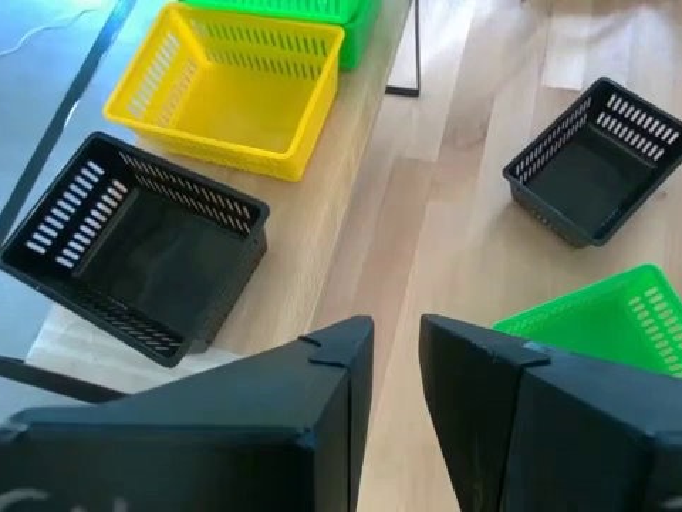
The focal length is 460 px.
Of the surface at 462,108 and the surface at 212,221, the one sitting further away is the surface at 462,108.
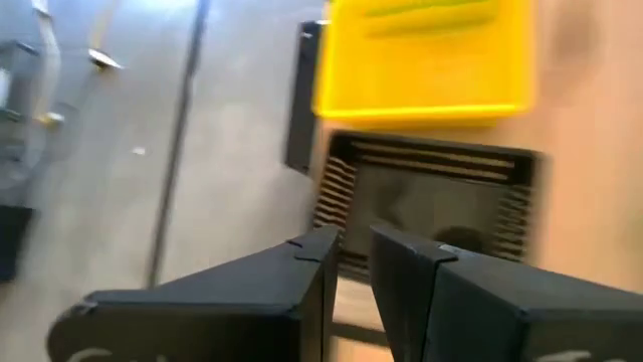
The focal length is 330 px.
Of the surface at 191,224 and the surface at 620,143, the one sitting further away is the surface at 191,224.
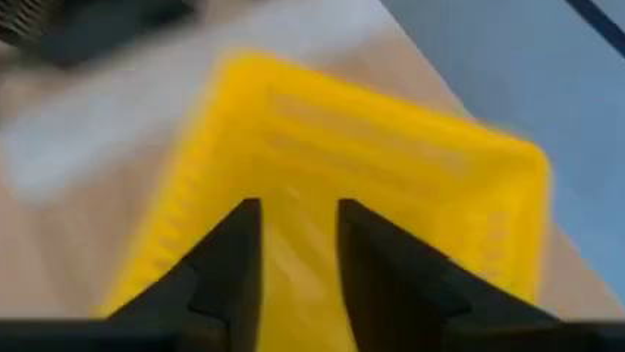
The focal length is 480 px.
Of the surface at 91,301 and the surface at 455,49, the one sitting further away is the surface at 455,49.
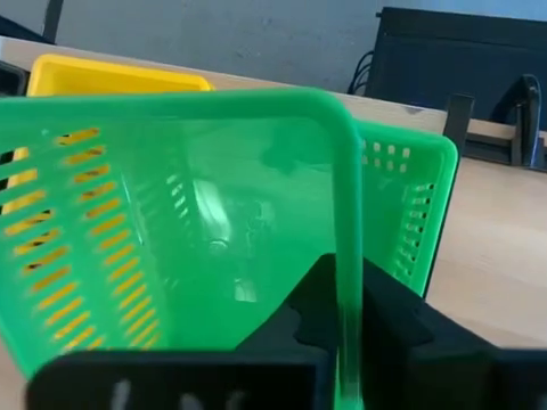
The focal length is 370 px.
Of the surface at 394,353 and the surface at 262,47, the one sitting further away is the surface at 262,47.
